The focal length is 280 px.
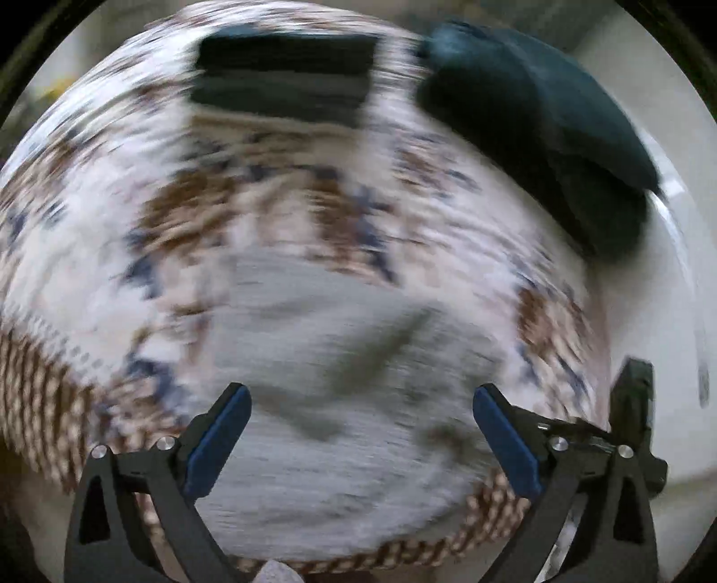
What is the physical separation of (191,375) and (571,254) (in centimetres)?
80.2

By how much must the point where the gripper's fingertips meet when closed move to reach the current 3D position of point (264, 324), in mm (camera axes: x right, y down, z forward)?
(-91, -16, 123)

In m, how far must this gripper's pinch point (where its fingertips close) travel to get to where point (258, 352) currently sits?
0.145

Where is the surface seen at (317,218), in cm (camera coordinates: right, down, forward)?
(-5.1, -10.3, 31.8)

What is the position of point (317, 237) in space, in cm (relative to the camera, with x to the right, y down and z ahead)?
(-4.9, -7.6, 30.9)

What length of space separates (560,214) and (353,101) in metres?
0.585

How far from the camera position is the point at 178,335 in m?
0.223

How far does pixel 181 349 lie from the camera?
221 millimetres

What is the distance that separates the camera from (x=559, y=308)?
1.472 feet

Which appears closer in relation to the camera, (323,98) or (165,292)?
(165,292)

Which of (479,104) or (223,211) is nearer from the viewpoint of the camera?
(223,211)

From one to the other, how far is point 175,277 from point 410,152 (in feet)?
1.362

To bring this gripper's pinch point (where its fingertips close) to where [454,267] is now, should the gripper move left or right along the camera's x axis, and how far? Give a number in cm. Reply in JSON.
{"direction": "right", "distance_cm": 13.3}

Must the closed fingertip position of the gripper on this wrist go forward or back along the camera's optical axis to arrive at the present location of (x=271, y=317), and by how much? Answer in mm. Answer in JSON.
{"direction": "forward", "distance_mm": 126}

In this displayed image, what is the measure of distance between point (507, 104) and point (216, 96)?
63.8cm

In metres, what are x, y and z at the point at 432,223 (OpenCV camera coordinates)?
(0.106, -0.119, 0.382)

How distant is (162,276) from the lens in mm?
233

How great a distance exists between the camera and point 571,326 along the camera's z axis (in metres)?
0.452

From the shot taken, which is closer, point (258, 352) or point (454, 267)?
point (258, 352)

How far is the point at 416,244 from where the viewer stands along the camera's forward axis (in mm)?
356

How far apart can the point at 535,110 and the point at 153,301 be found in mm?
808

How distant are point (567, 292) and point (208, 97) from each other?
0.796 metres

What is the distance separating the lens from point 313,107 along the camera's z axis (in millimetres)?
365

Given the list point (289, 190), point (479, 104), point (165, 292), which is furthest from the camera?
point (479, 104)

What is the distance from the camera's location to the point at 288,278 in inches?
10.93

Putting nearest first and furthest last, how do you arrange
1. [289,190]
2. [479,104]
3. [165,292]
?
[165,292], [289,190], [479,104]

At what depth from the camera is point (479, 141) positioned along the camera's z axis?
55.6cm
